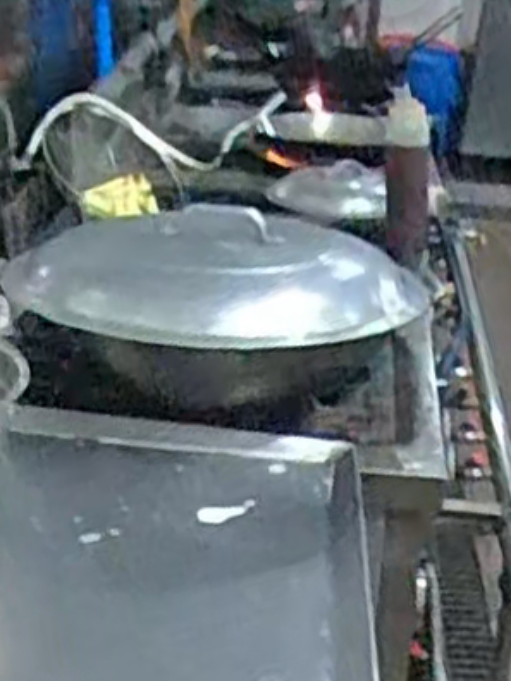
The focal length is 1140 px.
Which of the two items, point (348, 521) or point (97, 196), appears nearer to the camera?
point (348, 521)

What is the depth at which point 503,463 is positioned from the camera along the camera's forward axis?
1300mm

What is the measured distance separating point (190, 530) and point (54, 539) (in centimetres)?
11.3

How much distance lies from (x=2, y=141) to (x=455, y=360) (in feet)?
3.291

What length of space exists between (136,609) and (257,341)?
335 millimetres

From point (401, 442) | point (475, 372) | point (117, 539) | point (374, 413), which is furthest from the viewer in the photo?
point (475, 372)

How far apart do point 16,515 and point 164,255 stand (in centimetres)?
34.4

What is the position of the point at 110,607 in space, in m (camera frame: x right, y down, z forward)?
(-0.107, 0.197, 0.824)

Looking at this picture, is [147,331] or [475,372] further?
[475,372]

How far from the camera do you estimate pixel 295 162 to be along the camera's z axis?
6.875ft

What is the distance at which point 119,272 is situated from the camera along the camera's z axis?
114.1cm

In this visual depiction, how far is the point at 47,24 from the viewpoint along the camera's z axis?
9.146 feet

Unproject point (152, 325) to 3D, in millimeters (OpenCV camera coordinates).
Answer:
(-97, -13, 1062)

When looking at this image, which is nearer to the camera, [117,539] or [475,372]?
[117,539]

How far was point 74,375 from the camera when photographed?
109.5cm

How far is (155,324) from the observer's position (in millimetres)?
1062

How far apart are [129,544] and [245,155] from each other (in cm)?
137.5

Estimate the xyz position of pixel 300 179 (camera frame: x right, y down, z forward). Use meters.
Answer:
(0.076, -0.277, 2.000)

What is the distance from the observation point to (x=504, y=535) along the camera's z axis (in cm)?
116.5

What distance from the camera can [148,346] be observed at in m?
1.095

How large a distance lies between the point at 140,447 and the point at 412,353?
46.7 centimetres

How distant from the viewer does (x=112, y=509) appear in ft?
3.138

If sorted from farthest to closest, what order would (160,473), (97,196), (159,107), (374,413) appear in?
(159,107), (97,196), (374,413), (160,473)
